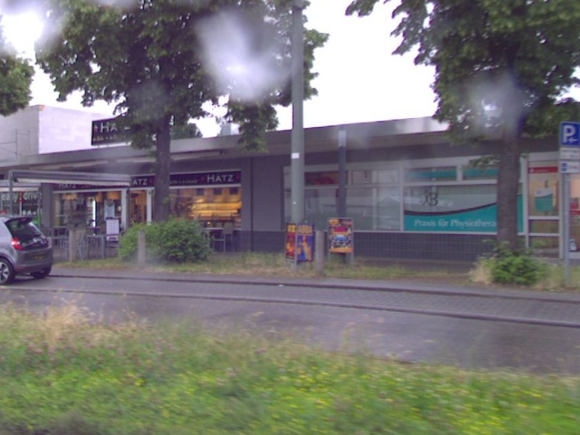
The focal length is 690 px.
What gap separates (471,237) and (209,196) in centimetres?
1482

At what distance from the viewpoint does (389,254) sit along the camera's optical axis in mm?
21564

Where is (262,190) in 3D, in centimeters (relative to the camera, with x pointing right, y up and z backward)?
(-101, 90, -2385)

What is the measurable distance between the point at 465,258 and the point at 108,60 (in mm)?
11108

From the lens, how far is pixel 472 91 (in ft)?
42.5

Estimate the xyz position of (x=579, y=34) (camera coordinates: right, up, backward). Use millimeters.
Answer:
(5203, 3318, -14010)

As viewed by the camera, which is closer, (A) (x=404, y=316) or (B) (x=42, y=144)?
(A) (x=404, y=316)

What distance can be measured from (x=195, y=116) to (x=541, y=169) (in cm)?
915

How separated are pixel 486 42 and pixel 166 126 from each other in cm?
923

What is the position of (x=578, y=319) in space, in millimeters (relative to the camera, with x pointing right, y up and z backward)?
(3855, -1362, -10542)

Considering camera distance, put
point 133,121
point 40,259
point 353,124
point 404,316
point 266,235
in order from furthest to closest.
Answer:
point 266,235 > point 353,124 > point 133,121 > point 40,259 > point 404,316

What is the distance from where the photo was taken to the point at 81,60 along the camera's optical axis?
19.4 meters

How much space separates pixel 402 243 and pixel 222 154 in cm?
647

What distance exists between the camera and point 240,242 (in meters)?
24.1

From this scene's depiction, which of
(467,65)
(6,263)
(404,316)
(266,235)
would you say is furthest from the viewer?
(266,235)

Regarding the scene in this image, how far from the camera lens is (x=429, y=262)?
20.2 meters

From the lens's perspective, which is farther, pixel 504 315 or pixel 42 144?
pixel 42 144

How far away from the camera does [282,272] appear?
16.3 meters

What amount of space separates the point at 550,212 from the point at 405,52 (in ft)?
29.2

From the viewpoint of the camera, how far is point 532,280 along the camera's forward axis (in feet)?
45.0

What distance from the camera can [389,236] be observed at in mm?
21551

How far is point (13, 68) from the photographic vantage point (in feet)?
81.4

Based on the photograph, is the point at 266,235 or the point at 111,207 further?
the point at 111,207
